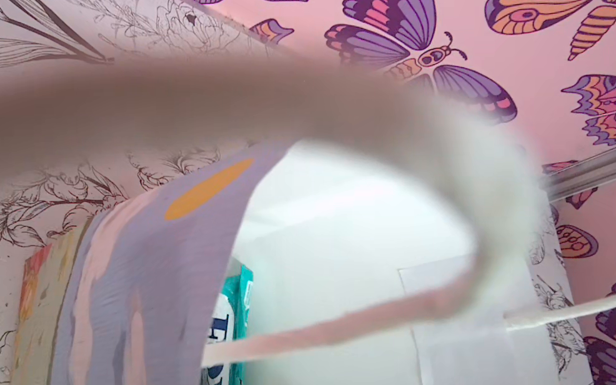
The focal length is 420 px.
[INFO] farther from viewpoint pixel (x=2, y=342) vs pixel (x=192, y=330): Pixel (x=2, y=342).
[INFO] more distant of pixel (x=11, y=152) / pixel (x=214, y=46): Pixel (x=214, y=46).
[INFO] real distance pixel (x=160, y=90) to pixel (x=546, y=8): 49 cm.
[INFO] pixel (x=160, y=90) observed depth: 45 cm.
